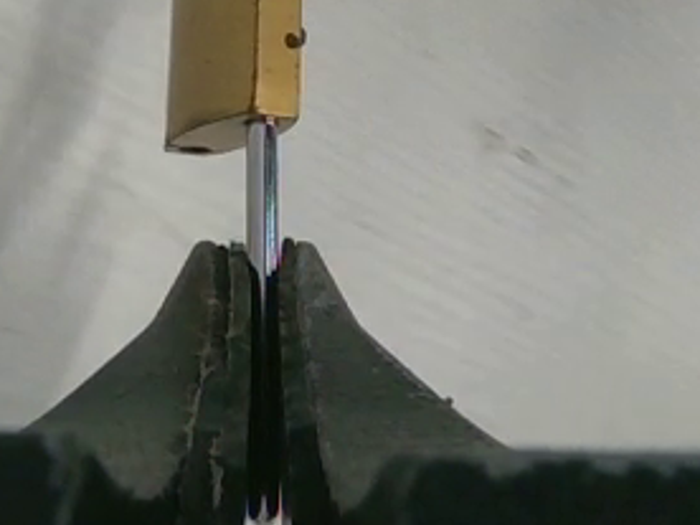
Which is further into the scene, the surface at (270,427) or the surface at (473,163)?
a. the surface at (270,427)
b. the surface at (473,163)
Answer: b
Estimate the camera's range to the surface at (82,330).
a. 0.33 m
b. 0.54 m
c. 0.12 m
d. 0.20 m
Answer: d
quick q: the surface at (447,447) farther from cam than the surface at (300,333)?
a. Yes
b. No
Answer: b
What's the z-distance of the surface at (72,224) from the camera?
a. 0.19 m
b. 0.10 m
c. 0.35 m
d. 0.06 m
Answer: a
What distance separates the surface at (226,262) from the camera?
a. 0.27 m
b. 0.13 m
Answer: b
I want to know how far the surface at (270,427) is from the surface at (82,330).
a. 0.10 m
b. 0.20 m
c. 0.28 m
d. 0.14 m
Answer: a
